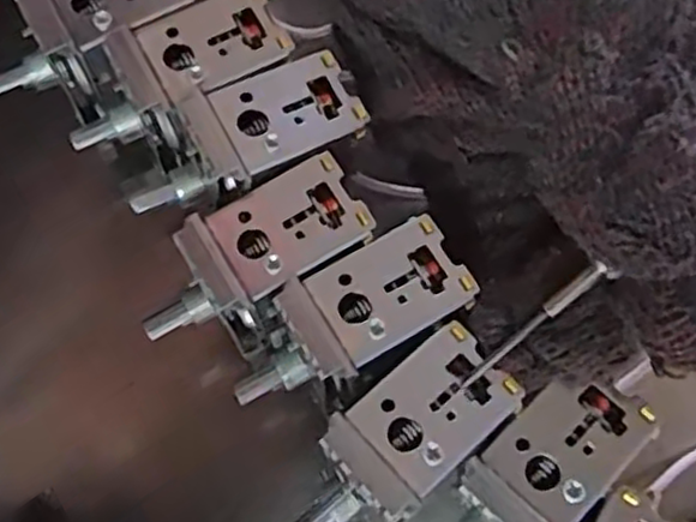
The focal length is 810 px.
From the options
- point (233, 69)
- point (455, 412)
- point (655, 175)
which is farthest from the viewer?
point (233, 69)

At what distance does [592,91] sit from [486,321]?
50mm

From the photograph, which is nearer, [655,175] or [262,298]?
[655,175]

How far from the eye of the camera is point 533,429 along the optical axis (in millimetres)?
164

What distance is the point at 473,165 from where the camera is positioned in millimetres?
190

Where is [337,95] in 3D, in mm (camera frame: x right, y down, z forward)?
(-2, -37, 182)

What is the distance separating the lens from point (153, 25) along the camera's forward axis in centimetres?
18.2

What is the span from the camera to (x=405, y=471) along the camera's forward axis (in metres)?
0.155

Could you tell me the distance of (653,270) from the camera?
140mm

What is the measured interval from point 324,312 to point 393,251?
20 millimetres

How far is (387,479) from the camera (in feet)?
0.501

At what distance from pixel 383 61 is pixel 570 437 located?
9.3 cm

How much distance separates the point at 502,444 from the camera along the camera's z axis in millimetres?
163

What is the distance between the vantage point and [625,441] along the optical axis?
16.1cm

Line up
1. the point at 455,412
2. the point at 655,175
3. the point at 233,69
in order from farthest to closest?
the point at 233,69, the point at 455,412, the point at 655,175

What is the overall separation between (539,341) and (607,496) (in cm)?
3.2

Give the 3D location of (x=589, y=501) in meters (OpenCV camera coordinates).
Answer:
(0.047, 0.046, 0.158)

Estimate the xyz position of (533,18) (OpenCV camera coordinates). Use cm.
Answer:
(3.4, -4.4, 14.9)

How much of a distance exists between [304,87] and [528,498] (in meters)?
0.099

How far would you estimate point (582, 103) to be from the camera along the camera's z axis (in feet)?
0.478

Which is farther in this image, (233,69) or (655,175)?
(233,69)

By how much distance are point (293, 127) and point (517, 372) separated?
0.231 ft

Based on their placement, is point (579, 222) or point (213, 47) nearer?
point (579, 222)
